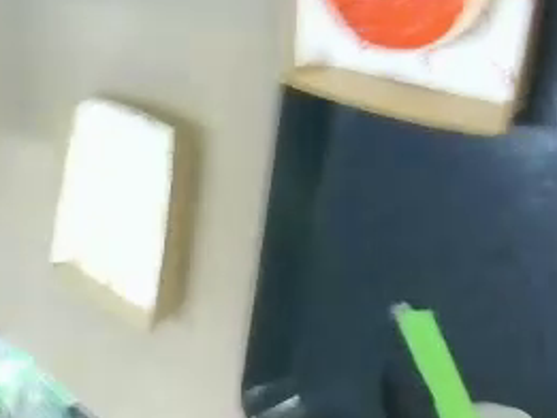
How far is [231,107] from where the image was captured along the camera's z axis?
1.531 feet

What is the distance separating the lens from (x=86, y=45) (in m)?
0.565

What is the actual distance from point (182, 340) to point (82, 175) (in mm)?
140

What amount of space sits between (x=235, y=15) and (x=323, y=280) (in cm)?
16.4

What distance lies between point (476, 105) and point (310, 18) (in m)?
0.098

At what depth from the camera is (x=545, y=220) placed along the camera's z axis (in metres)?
0.337

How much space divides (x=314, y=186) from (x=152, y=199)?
129 millimetres

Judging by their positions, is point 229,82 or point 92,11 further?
point 92,11

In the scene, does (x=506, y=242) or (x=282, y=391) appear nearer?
(x=506, y=242)

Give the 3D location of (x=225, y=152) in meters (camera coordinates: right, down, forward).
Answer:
(-0.032, -0.035, 0.474)

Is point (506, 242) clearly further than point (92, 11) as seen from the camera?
No

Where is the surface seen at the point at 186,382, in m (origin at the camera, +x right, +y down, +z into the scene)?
(-0.061, 0.122, 0.530)

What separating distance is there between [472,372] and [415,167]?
4.14 inches

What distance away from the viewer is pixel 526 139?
1.109 feet

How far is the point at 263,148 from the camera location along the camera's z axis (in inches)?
17.81

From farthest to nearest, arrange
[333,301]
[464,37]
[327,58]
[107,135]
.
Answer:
1. [107,135]
2. [333,301]
3. [327,58]
4. [464,37]

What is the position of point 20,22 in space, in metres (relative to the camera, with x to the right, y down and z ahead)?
(-0.222, -0.160, 0.628)

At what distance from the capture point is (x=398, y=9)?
0.333 m

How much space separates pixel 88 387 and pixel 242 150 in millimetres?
277

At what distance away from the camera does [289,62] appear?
0.394 m

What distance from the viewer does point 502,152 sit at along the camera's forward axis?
34.6 cm

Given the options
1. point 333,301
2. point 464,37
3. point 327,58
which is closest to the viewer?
point 464,37

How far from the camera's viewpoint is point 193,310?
0.515 metres
